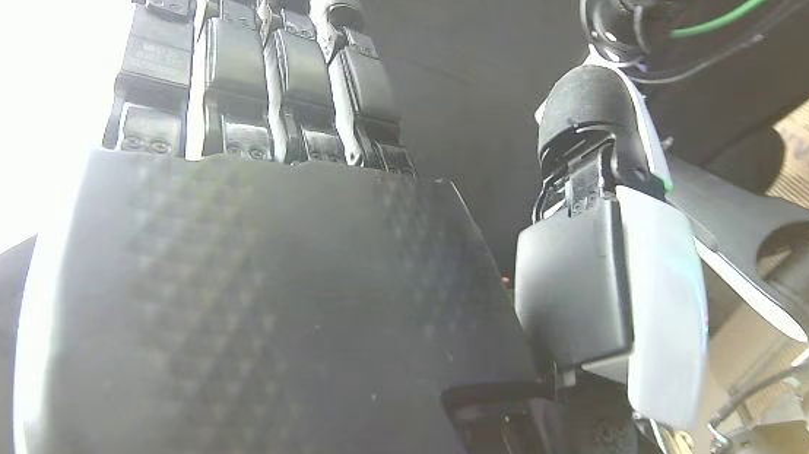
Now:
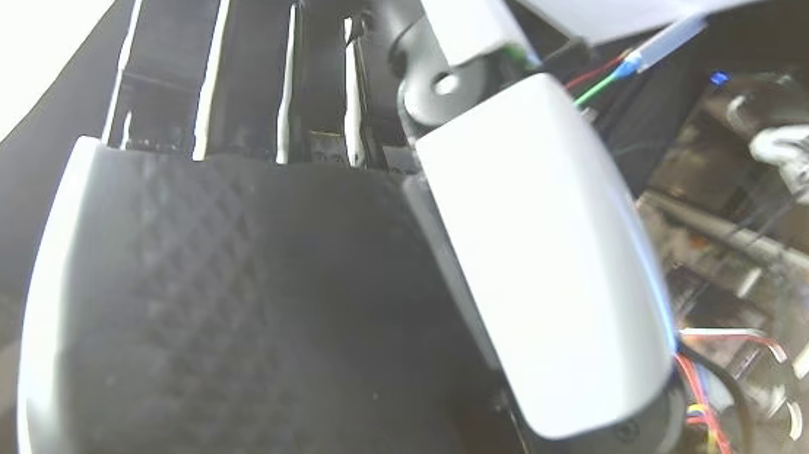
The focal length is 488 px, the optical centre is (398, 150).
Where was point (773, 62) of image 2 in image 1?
out of view
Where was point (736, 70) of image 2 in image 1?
out of view
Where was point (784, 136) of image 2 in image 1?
out of view
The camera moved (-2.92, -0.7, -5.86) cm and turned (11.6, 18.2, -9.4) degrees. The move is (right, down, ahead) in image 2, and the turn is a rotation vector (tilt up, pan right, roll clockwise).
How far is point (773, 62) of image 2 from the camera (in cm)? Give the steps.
Match in image 1: out of view, so can't triangulate
Estimated depth ≈ 102.6 cm
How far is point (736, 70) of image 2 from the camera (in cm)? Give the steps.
Match in image 1: out of view, so can't triangulate
Estimated depth ≈ 110.4 cm
